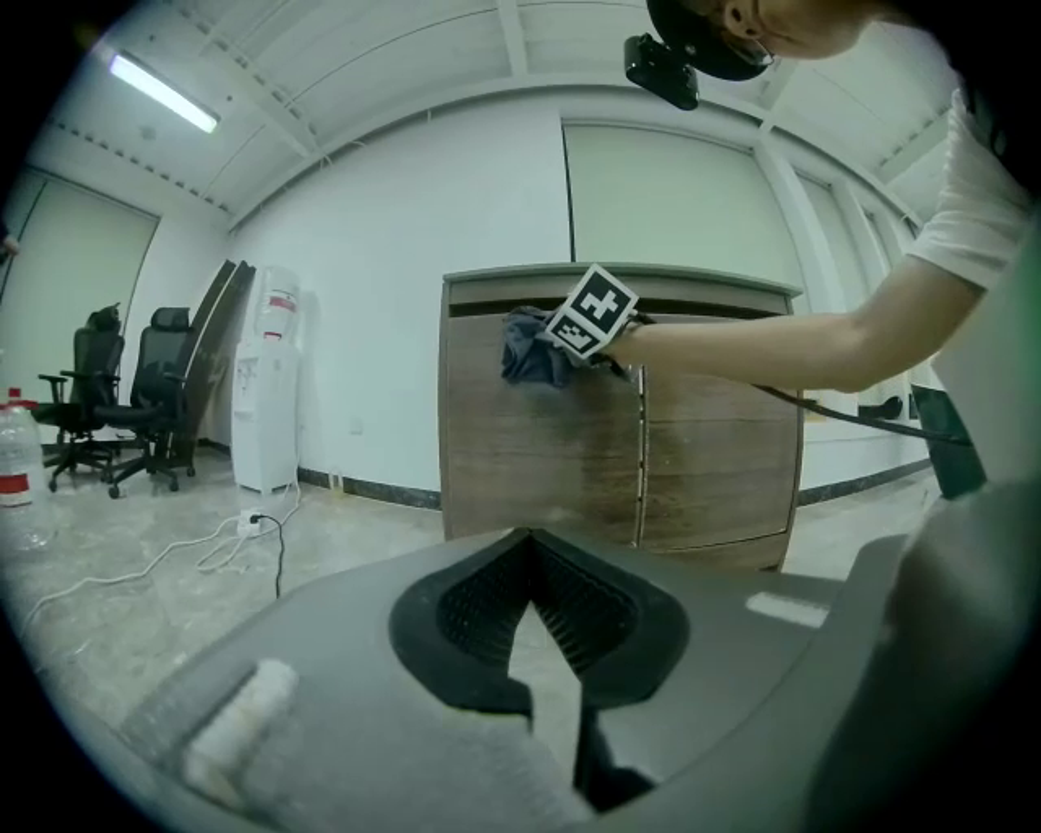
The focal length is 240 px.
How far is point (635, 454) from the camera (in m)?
0.410
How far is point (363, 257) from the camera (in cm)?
113.2
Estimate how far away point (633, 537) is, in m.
0.409
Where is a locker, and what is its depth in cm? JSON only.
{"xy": [537, 464], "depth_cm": 43.6}
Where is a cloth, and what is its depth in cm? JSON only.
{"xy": [529, 347], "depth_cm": 41.5}
